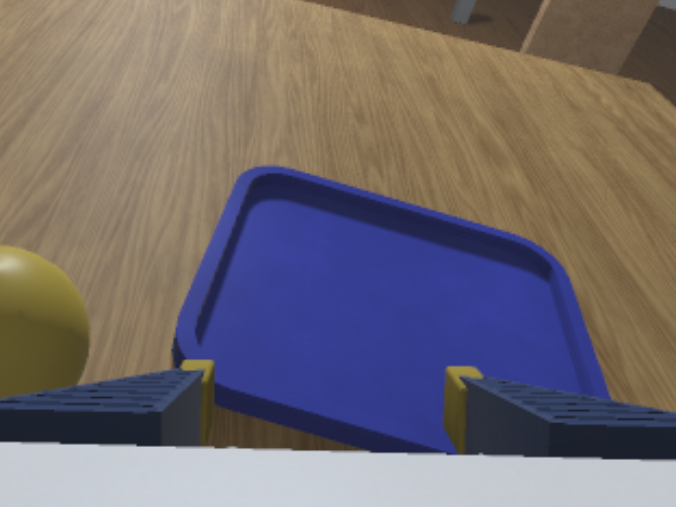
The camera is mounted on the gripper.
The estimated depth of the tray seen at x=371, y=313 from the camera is 259 mm.
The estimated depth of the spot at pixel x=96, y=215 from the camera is 258 mm.
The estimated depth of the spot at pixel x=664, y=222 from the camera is 406 mm.
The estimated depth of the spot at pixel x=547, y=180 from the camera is 405 mm.
